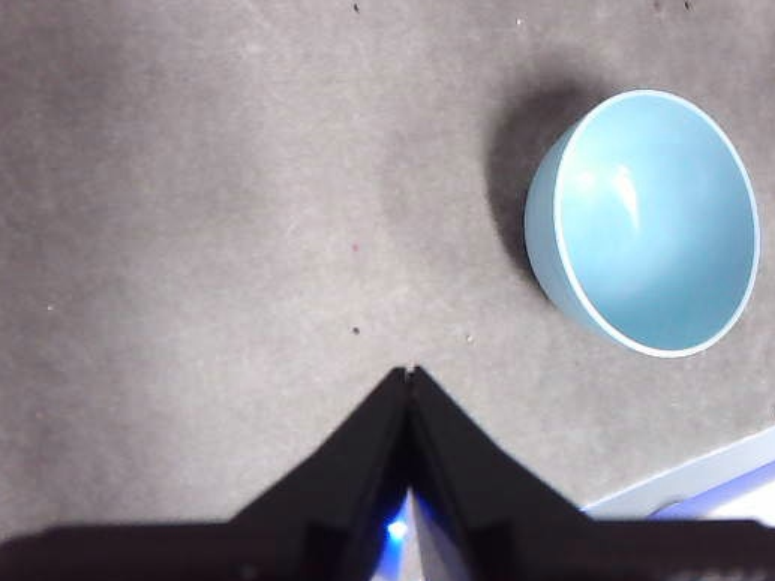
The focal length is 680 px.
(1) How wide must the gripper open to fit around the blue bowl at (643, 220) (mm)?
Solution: 118 mm
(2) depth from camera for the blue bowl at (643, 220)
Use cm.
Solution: 36.6 cm
